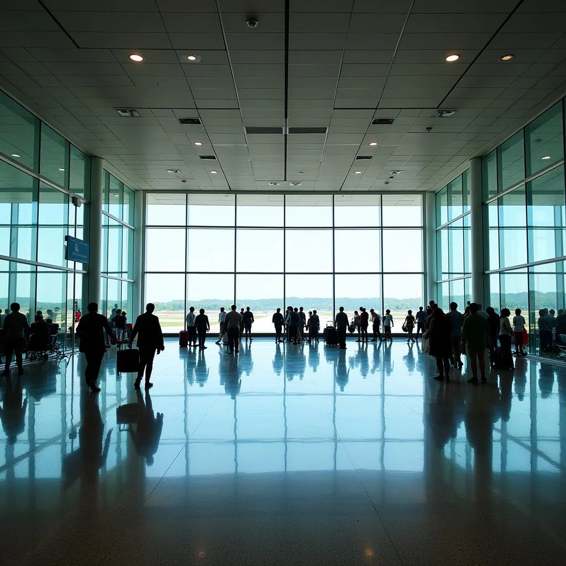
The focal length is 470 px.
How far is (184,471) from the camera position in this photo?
4.14 m

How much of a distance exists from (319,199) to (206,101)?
11.7 meters

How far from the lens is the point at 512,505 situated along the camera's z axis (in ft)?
11.3

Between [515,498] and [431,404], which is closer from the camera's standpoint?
[515,498]

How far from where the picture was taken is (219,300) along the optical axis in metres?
23.0

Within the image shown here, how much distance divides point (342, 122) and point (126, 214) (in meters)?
12.0

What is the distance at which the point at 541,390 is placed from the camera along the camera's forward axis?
8555mm

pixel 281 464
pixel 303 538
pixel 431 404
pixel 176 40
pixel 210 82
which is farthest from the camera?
pixel 210 82

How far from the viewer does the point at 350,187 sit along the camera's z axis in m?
21.8

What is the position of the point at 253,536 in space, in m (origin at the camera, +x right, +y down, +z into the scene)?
(-0.18, 1.59, 2.96)

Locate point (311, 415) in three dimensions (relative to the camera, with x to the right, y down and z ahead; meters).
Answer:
(0.38, 1.77, 6.30)

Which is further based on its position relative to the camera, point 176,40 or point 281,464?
point 176,40

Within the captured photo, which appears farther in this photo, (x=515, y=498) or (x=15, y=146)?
(x=15, y=146)

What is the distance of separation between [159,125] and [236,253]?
9911mm

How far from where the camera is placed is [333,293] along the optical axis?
23.2m

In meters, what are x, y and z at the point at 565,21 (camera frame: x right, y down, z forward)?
(5.01, -4.63, 8.39)

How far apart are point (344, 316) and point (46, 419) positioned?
518 inches

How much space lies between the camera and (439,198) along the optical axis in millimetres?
22547

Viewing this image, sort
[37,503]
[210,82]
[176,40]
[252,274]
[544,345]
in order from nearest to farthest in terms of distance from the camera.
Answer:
[37,503]
[176,40]
[210,82]
[544,345]
[252,274]

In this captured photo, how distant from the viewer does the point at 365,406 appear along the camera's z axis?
6.93m

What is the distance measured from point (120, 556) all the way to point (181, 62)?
31.5 feet

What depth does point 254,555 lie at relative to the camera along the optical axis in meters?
2.74

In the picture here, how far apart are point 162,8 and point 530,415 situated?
848 centimetres
